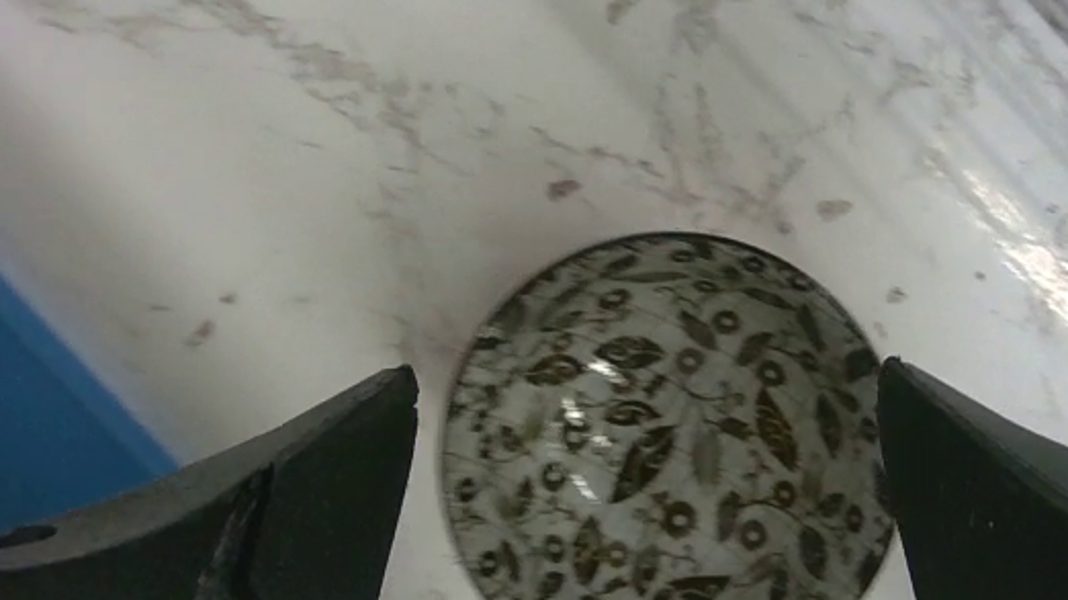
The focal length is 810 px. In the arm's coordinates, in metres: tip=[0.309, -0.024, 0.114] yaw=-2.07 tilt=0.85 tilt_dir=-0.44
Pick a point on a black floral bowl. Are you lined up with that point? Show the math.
Black floral bowl: pixel (668, 498)
Where the gripper would land, going straight down: (668, 335)
Error right in the picture: about 0.000 m
Error up in the picture: about -0.050 m
Picture right, in the arm's axes = (cos(yaw), sin(yaw)) = (cos(-2.07), sin(-2.07)) = (-0.479, -0.878)
Picture up, in the arm's axes = (-sin(yaw), cos(yaw)) = (0.878, -0.479)
Move = error right * picture right + error up * picture up = 0.000 * (-0.479, -0.878) + (-0.050) * (0.878, -0.479) = (-0.044, 0.024) m
New position = tip + move = (0.309, -0.024) + (-0.044, 0.024) = (0.265, 0.000) m
Distance to move = sqrt((-0.044)^2 + 0.024^2) = 0.050 m
Lined up (within 0.02 m)? 0.050 >= 0.02, so no
